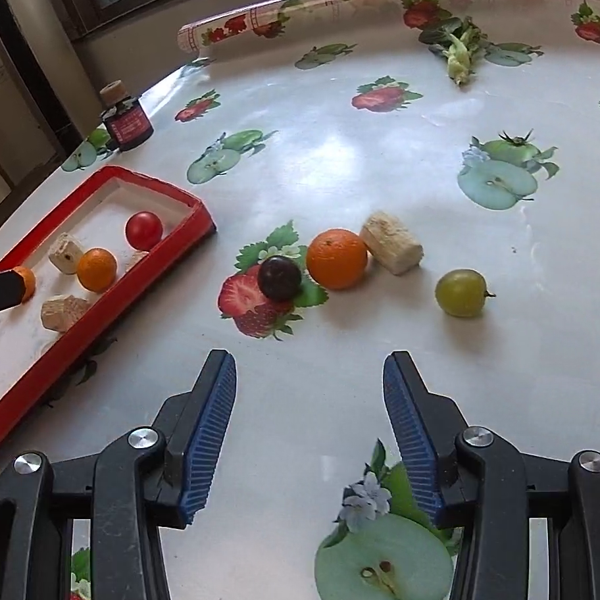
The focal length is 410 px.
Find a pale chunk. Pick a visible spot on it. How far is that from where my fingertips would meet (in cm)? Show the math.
Where the fingertips would meet: at (310, 368), depth ~ 12.9 cm
Pale chunk: at (390, 241), depth ~ 22.6 cm
Ahead = object depth - fingertip depth = 22.6 - 12.9 = 9.7 cm
Right of the fingertips ~ 4.6 cm
Down from the fingertips ~ -4.5 cm
Straight-line distance = sqrt(ahead**2 + right**2 + down**2) = sqrt(9.7**2 + 4.6**2 + (-4.5)**2) = 11.6 cm
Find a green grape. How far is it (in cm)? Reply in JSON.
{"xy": [459, 293], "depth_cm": 19.8}
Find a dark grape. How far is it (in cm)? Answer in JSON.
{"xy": [280, 277], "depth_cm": 24.0}
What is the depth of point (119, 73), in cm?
184.0
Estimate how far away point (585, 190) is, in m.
0.240
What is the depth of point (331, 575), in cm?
13.5
